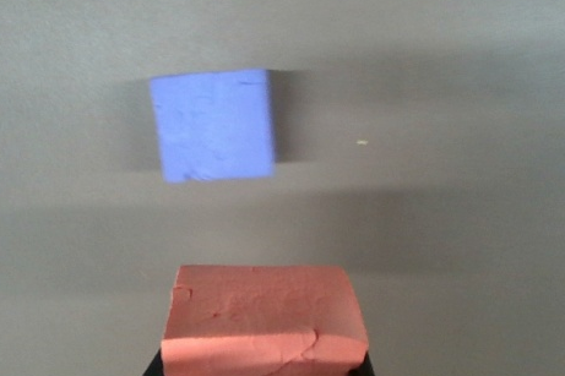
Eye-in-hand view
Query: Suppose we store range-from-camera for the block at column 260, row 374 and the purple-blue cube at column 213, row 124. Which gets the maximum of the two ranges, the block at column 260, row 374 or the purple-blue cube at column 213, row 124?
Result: The purple-blue cube.
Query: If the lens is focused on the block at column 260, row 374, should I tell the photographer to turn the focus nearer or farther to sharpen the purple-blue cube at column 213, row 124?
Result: Farther.
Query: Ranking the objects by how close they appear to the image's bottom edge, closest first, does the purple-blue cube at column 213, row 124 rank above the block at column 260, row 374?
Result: No.
